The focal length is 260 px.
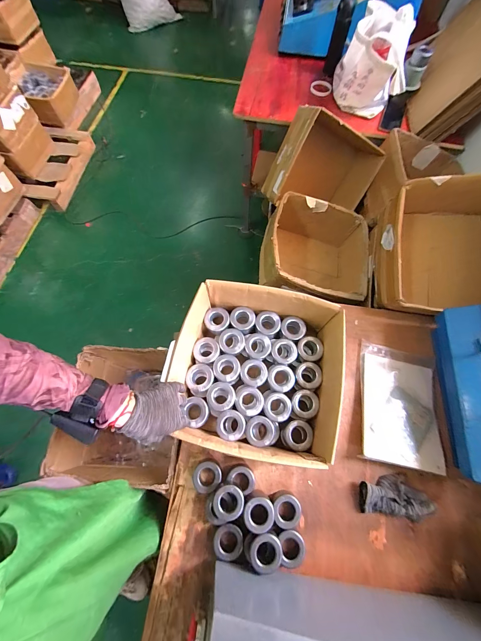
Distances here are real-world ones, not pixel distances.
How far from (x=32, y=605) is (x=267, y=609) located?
353 mm

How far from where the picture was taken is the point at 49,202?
1584 mm

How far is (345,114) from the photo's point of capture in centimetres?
99.6

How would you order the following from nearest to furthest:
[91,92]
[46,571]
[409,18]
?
[46,571]
[409,18]
[91,92]

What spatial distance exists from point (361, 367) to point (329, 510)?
336 mm

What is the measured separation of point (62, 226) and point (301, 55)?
61.36 inches

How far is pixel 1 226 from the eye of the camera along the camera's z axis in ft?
4.763

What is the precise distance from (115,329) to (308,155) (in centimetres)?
120.2

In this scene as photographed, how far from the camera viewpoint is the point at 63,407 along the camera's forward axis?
0.375m

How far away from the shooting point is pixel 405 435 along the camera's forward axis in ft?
1.925

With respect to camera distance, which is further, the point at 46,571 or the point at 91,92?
the point at 91,92

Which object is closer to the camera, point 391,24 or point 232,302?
point 232,302

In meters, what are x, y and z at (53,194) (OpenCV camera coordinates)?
(-1.133, -0.771, 1.602)

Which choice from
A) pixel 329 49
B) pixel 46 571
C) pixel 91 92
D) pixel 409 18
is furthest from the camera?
pixel 91 92

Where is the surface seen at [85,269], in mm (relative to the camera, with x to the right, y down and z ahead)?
(-872, -291, 1491)

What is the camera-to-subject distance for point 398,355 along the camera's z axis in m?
0.686

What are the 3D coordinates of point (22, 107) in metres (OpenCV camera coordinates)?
(-1.173, -1.151, 1.414)

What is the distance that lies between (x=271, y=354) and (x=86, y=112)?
8.088 feet

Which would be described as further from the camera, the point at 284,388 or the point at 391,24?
the point at 391,24

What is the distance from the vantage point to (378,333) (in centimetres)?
72.0

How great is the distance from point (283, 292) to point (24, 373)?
45.0cm

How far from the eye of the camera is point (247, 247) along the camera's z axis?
1592 millimetres

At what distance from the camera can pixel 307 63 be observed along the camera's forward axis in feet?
3.646
